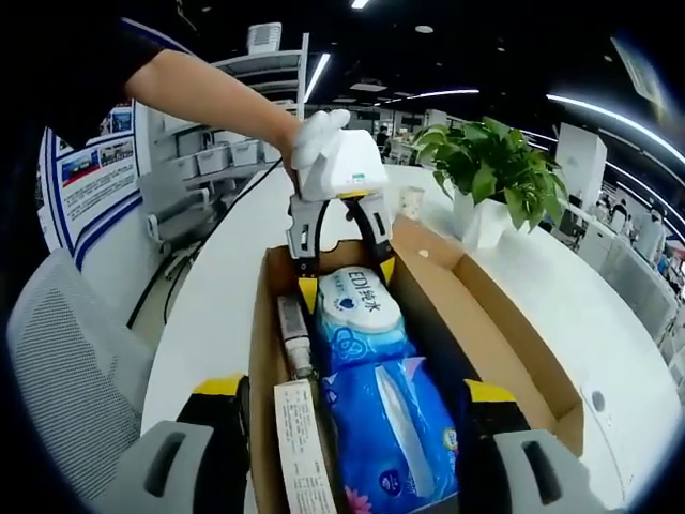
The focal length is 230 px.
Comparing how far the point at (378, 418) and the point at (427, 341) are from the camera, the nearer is the point at (378, 418).
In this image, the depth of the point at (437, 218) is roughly 0.613 m.
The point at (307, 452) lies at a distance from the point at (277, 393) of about 0.050 m.
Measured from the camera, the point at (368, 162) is 0.161 m away.
